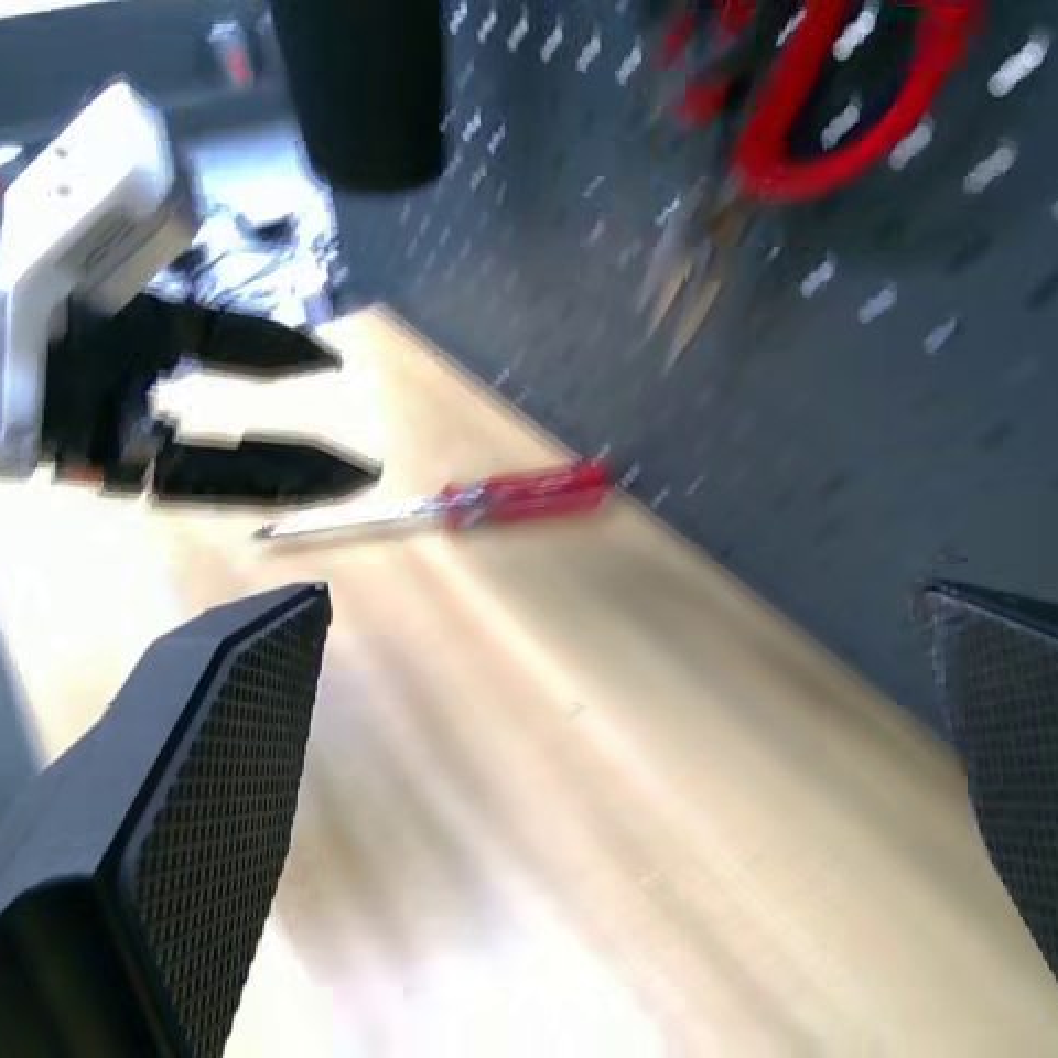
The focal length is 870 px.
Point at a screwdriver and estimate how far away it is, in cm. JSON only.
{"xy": [560, 490], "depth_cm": 43.6}
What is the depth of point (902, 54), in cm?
20.1
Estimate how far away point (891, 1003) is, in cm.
26.8
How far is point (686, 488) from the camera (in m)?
0.385
